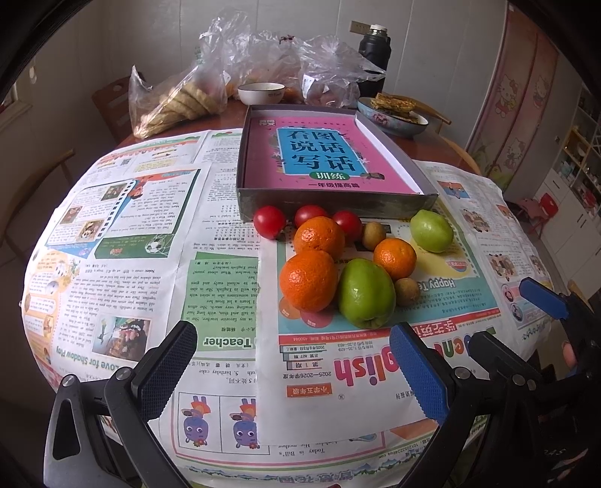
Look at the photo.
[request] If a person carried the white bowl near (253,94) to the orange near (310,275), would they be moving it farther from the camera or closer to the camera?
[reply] closer
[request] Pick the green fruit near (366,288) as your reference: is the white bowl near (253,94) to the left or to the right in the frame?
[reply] left
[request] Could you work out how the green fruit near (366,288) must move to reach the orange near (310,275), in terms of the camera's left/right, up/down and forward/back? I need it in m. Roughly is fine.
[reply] left: 0.04, then up: 0.01, then forward: 0.00
